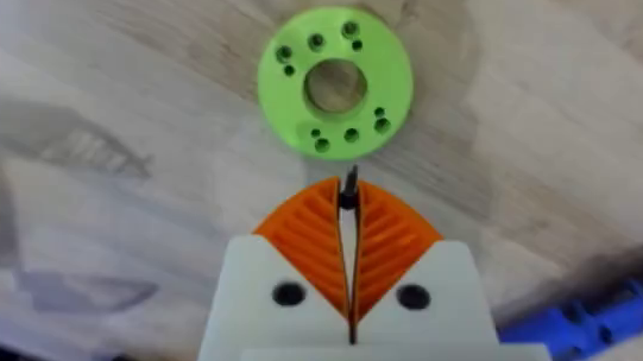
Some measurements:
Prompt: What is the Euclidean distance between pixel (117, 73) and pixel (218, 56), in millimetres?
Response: About 66 mm.

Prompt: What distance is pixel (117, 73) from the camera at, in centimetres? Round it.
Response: About 28 cm.

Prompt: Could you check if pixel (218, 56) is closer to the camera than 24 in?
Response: Yes.

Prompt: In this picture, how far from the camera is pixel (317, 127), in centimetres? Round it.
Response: About 27 cm.

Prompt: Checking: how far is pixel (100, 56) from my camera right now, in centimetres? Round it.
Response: About 28 cm.

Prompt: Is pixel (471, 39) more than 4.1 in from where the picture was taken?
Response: Yes.

